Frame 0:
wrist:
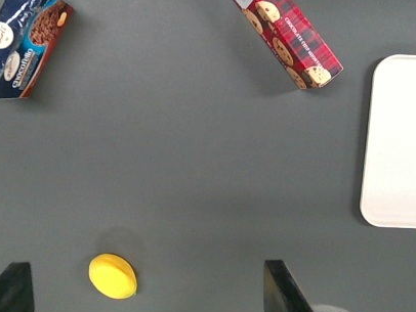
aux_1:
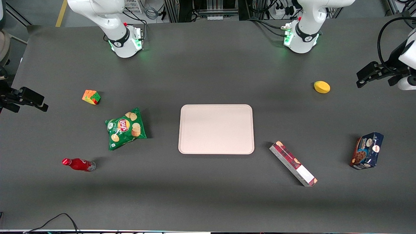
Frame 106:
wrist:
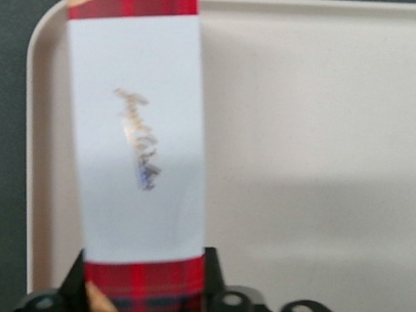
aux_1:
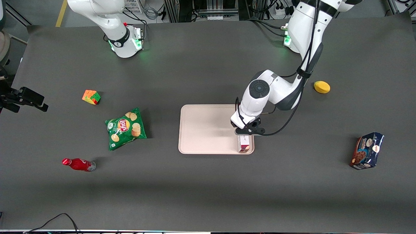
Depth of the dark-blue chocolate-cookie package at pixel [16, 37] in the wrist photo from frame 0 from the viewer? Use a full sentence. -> The camera is separated from the dark-blue chocolate-cookie package at pixel [16, 37] in the wrist photo from frame 0 by 45.2 cm.
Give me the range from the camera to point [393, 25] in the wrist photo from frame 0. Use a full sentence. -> The camera sees point [393, 25] in the wrist photo from frame 0 at a depth of 59.1 cm.
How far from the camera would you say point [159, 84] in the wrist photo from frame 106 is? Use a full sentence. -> Along the camera's viewing axis, point [159, 84] in the wrist photo from frame 106 is 11.5 cm out.
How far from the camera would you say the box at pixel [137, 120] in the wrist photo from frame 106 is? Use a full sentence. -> Relative to the camera, the box at pixel [137, 120] in the wrist photo from frame 106 sits at a depth of 11.6 cm.
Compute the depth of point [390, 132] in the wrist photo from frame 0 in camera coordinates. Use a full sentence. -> The distance from the camera to point [390, 132] in the wrist photo from frame 0 comes out to 61.7 cm.
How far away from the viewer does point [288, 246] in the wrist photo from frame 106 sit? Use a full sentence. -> From the lens, point [288, 246] in the wrist photo from frame 106 is about 21.1 cm away.
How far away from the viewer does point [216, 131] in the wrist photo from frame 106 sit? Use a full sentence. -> From the lens, point [216, 131] in the wrist photo from frame 106 is about 20.0 cm away.
